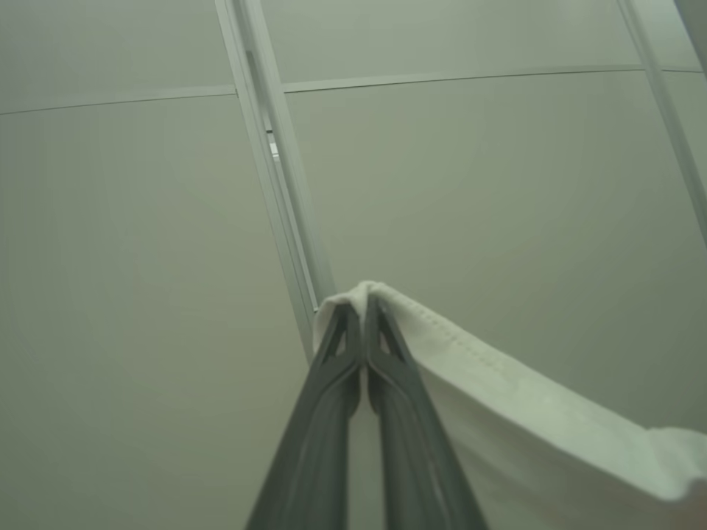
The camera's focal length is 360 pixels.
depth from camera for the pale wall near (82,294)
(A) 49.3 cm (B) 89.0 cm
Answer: A
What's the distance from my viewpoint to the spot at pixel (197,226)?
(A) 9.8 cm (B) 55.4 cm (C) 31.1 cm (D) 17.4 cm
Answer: B
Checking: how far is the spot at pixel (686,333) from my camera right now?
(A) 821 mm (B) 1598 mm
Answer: A
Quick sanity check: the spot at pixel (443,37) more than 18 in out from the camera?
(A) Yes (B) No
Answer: A
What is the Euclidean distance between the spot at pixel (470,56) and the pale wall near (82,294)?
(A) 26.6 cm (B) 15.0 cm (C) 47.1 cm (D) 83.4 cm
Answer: D
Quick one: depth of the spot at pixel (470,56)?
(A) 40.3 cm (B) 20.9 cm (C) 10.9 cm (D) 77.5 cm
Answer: D
